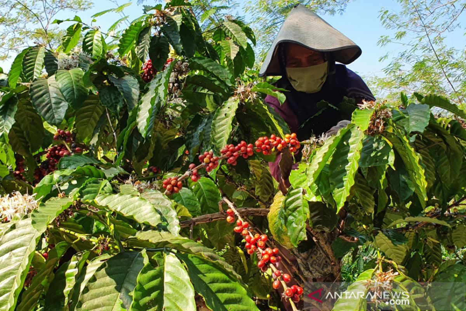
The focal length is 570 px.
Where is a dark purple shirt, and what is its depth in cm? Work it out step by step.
Position in the image: (310, 109)
Opposite edges: (268, 163), (358, 76)
Apparent size = √((358 - 268)² + (163 - 76)²) = 125 px
Physical size ≈ 50.5 cm
Depth = focal length × physical size / apparent size = 570 × 50.5 / 125 = 230.3 cm
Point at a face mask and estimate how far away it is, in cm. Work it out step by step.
Position in the image: (308, 77)
Opposite edges: (288, 79), (327, 74)
Apparent size = √((327 - 288)² + (79 - 74)²) = 39 px
Physical size ≈ 15.5 cm
Depth = focal length × physical size / apparent size = 570 × 15.5 / 39 = 226.5 cm
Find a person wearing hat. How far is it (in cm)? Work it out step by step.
Position in the image: (312, 77)
Opposite edges: (288, 186), (309, 9)
Apparent size = √((309 - 288)² + (186 - 9)²) = 178 px
Physical size ≈ 69.3 cm
Depth = focal length × physical size / apparent size = 570 × 69.3 / 178 = 221.9 cm
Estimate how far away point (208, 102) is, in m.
2.08
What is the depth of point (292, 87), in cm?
236.2
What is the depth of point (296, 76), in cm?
227.1
